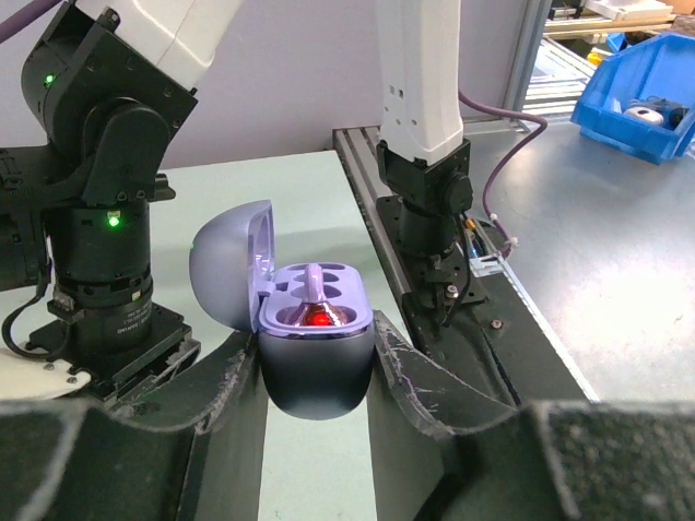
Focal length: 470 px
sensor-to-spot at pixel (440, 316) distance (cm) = 47.3
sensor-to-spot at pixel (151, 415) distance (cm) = 7.1
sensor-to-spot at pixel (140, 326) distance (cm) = 30.4
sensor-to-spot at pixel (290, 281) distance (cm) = 12.1
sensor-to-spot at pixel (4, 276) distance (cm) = 23.6
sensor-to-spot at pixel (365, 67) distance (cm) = 72.1
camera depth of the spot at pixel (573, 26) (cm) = 118.5
